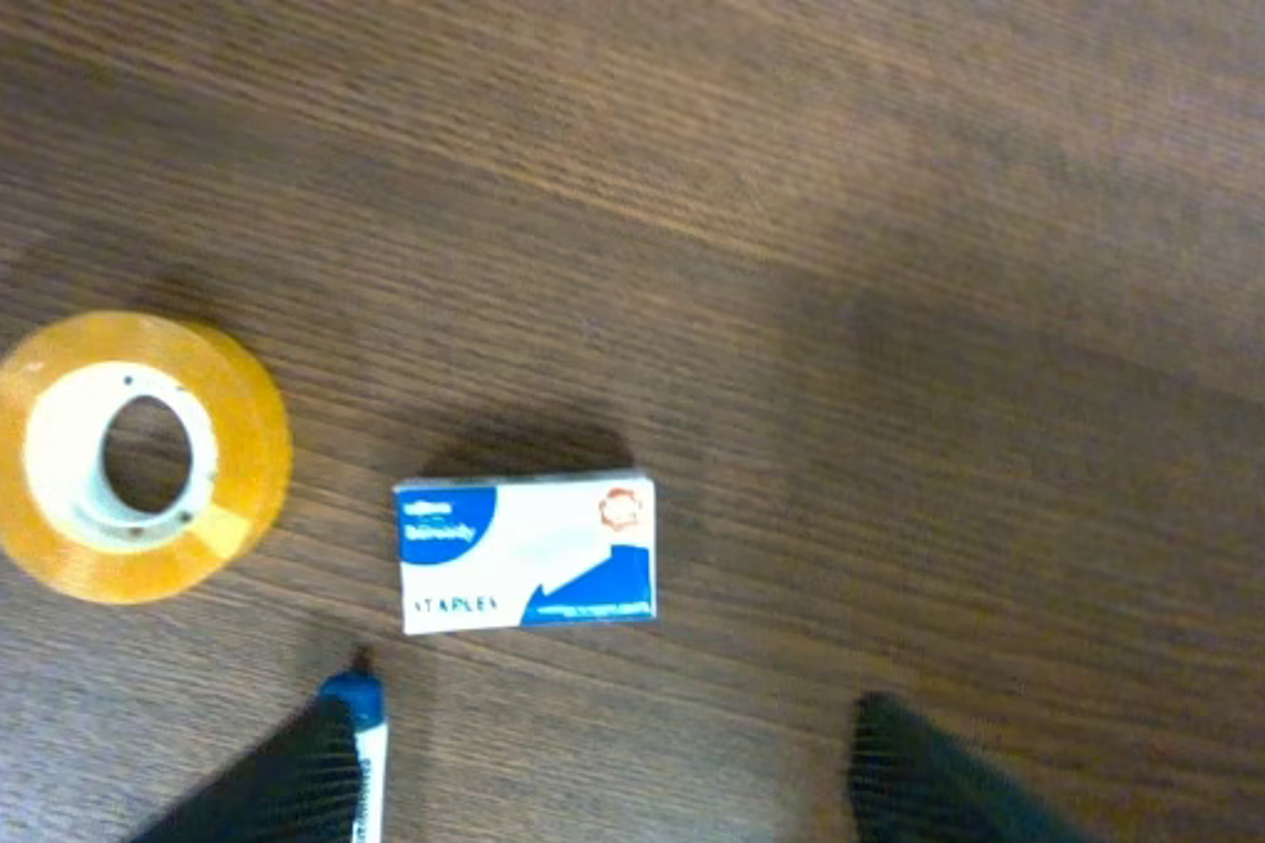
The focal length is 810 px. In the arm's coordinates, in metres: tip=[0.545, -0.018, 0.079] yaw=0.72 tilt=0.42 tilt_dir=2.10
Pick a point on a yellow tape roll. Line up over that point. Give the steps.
Yellow tape roll: pixel (113, 555)
Spot straight below the gripper: (581, 600)
Offset right in the image ~ -0.090 m
Offset up in the image ~ 0.011 m
Image right, in the arm's axes = (cos(yaw), sin(yaw)) = (cos(0.72), sin(0.72)) = (0.752, 0.659)
Image up, in the arm's axes = (-sin(yaw), cos(yaw)) = (-0.659, 0.752)
Move = offset right * image right + offset up * image up = -0.090 * (0.752, 0.659) + 0.011 * (-0.659, 0.752) = (-0.075, -0.051) m
New position = tip + move = (0.545, -0.018) + (-0.075, -0.051) = (0.470, -0.069) m
Length of the move = sqrt((-0.075)**2 + (-0.051)**2) = 0.091 m
Lined up to begin with (within 0.02 m)? 0.091 >= 0.02, so no
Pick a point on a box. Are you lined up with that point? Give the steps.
Box: pixel (528, 550)
Spot straight below the gripper: (581, 600)
Offset right in the image ~ -0.011 m
Offset up in the image ~ 0.011 m
Image right, in the arm's axes = (cos(yaw), sin(yaw)) = (cos(0.72), sin(0.72)) = (0.752, 0.659)
Image up, in the arm's axes = (-sin(yaw), cos(yaw)) = (-0.659, 0.752)
Move = offset right * image right + offset up * image up = -0.011 * (0.752, 0.659) + 0.011 * (-0.659, 0.752) = (-0.016, 0.001) m
New position = tip + move = (0.545, -0.018) + (-0.016, 0.001) = (0.529, -0.017) m
Length of the move = sqrt((-0.016)**2 + 0.001**2) = 0.016 m
Lined up (within 0.02 m)? 0.016 < 0.02, so yes
